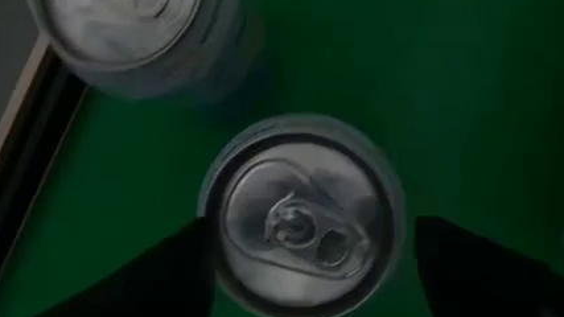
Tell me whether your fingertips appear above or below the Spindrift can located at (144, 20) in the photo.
below

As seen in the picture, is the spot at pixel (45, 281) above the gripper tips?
no

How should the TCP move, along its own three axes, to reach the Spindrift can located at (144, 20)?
left by 47 millimeters / up by 52 millimeters / forward by 33 millimeters

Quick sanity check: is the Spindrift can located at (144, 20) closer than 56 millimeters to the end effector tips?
no

